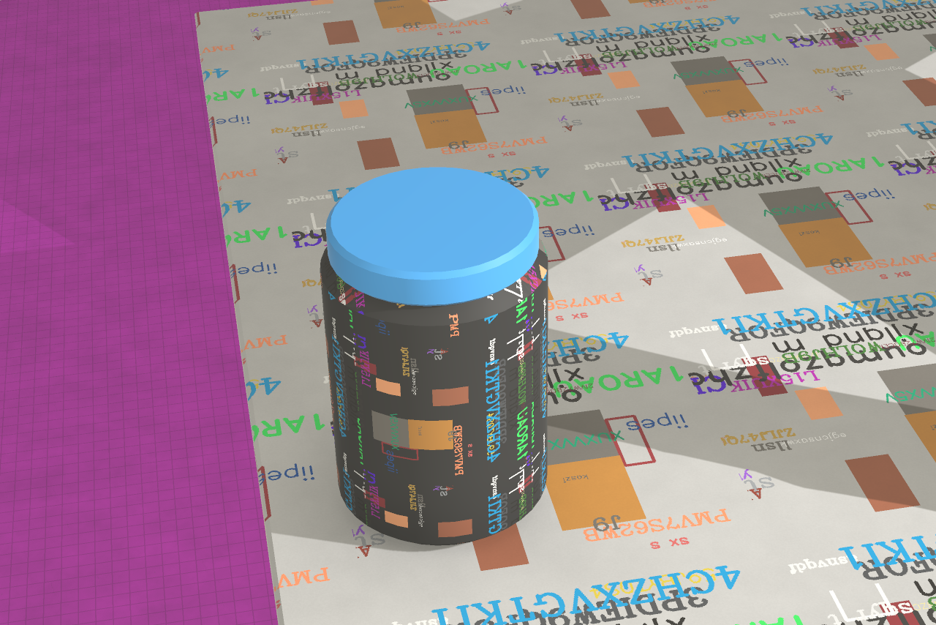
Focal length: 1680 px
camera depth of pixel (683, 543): 68.7 cm
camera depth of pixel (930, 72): 103.3 cm
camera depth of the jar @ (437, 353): 62.7 cm
